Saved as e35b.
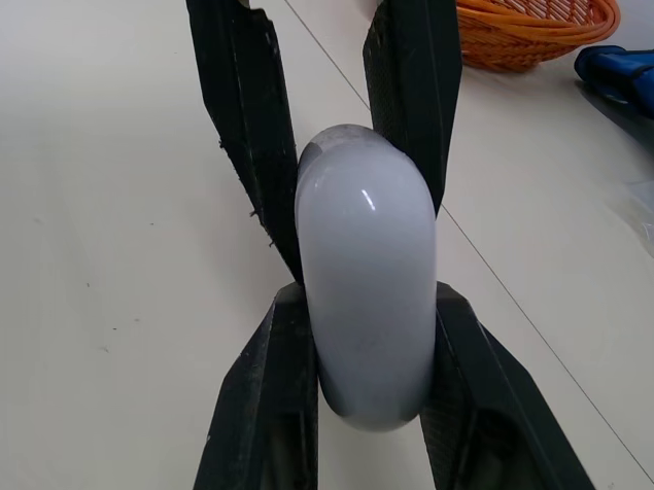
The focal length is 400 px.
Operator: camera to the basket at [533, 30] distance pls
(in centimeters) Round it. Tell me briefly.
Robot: It's roughly 33cm from the lens.
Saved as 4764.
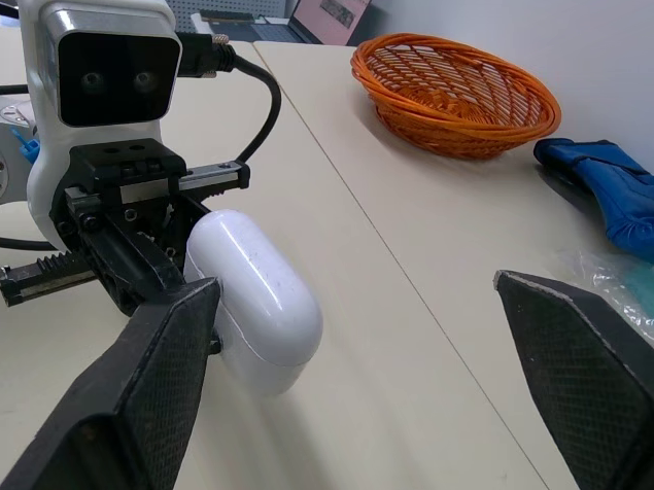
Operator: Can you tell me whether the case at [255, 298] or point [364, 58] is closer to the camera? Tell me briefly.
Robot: It looks like the case at [255, 298] is nearer.
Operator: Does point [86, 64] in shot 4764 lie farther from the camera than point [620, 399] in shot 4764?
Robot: yes
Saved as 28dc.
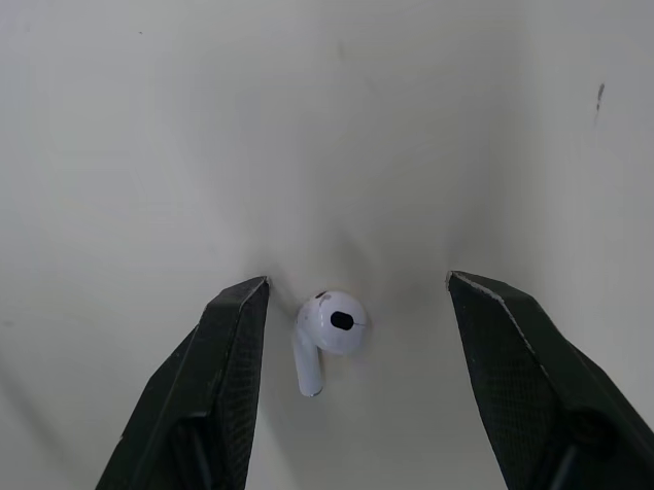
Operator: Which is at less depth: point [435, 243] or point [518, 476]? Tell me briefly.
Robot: Closer: point [518, 476]
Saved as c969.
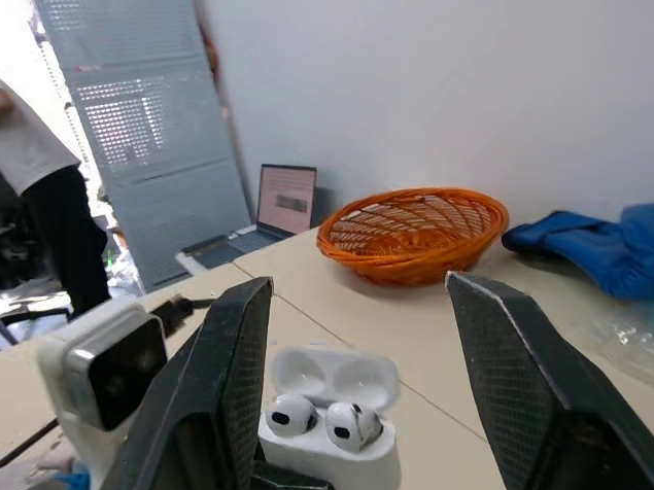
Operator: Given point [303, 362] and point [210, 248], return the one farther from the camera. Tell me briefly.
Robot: Point [210, 248].
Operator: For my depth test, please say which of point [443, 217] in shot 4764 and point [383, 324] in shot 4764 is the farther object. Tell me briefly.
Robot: That's point [443, 217] in shot 4764.
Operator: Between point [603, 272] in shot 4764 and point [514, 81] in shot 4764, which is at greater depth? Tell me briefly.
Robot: Point [514, 81] in shot 4764 is further away.
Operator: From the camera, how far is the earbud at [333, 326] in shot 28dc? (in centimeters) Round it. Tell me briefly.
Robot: Somewhere near 10cm.
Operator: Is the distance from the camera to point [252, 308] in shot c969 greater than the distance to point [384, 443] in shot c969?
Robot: no
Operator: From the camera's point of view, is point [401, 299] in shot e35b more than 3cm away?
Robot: yes
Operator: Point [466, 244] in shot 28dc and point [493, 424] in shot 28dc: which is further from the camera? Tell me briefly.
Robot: Point [466, 244] in shot 28dc is farther.
